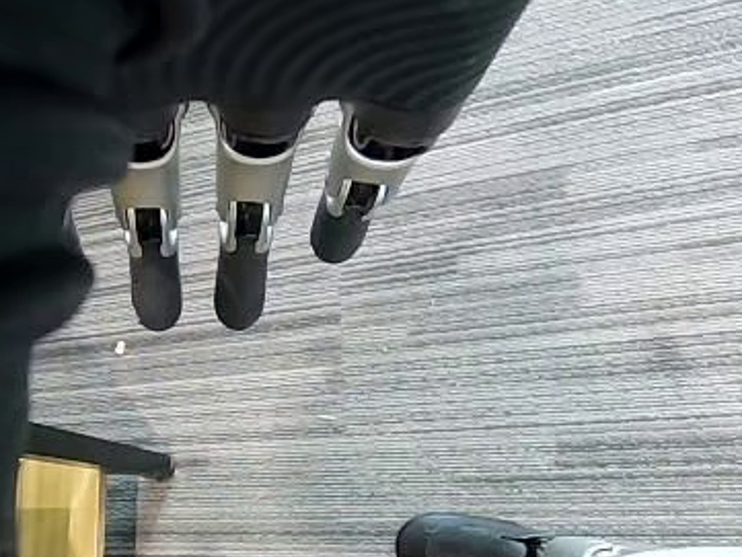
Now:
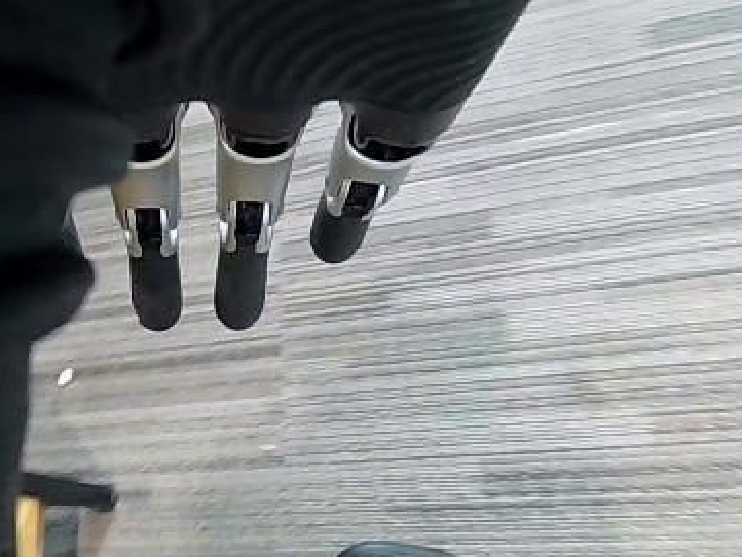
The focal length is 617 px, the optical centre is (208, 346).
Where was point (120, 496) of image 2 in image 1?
[178, 464]
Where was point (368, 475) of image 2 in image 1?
[434, 445]
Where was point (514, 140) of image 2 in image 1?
[588, 93]
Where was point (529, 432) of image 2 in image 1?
[606, 400]
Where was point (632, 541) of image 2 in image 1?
[719, 515]
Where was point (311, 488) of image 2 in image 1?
[373, 457]
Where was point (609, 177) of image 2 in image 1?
[695, 130]
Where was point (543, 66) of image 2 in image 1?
[622, 13]
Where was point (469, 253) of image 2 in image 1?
[541, 214]
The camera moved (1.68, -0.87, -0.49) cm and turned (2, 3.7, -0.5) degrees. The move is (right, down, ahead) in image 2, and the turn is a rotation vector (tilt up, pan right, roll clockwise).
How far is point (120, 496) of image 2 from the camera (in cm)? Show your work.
In image 1: (178, 464)
Lens distortion: small
Without the rotation = (178, 464) rotated by (-2, -3.7, 0.5) degrees = (136, 487)
Shift in x = 136 − 120 = 16 px
Pixels from centre = 136 − 208 = -72 px
Depth = (focal length × move right − pixels from centre × move ahead) ÷ shift = (617 × 1.68 − (-72) × (-0.49)) ÷ 16 = (1036.56 − 35.28) ÷ 16 = 1001.28 ÷ 16 = 62.6 cm
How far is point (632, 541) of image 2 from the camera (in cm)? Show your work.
In image 1: (719, 515)
Lens distortion: small
Without the rotation = (719, 515) rotated by (-2, -3.7, 0.5) degrees = (658, 534)
Shift in x = 658 − 632 = 26 px
Pixels from centre = 658 − 208 = 450 px
Depth = (focal length × move right − pixels from centre × move ahead) ÷ shift = (617 × 1.68 − 450 × (-0.49)) ÷ 26 = (1036.56 − (-220.5)) ÷ 26 = 1257.06 ÷ 26 = 48.3 cm
